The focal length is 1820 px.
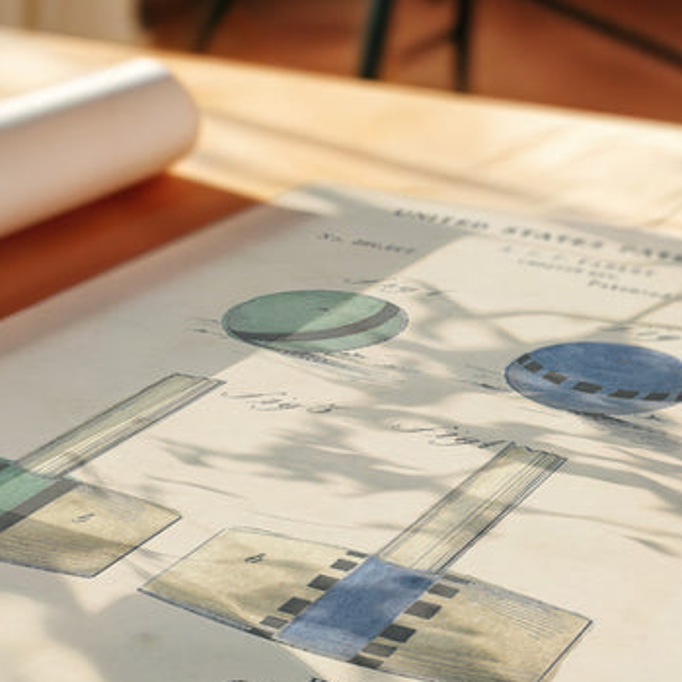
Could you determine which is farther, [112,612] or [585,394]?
[585,394]

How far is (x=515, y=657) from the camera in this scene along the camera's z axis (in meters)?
0.59

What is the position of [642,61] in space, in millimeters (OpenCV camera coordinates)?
(574, -534, 3509)

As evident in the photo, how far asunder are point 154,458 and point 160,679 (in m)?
0.16

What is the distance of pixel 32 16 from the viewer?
310 centimetres

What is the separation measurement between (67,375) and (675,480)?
0.27m

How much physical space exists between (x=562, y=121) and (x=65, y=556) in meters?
0.71

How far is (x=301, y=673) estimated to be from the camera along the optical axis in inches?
22.8

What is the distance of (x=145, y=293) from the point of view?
92 cm

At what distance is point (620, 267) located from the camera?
970 millimetres

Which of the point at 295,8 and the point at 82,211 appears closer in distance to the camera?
the point at 82,211

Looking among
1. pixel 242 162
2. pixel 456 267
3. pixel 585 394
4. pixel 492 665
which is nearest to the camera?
pixel 492 665

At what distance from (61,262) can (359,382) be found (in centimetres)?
24

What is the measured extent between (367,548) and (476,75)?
2784mm

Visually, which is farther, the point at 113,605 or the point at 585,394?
the point at 585,394

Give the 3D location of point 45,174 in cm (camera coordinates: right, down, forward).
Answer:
(-16, -9, 100)

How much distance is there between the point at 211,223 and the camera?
40.7 inches

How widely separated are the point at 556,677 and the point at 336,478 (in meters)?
0.16

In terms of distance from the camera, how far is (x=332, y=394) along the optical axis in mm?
794

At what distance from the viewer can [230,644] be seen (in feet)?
1.95

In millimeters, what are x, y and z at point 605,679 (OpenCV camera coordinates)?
(84, 107, 584)

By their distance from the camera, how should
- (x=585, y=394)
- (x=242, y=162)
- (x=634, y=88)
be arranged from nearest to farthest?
(x=585, y=394) < (x=242, y=162) < (x=634, y=88)

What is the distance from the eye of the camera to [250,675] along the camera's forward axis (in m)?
0.58
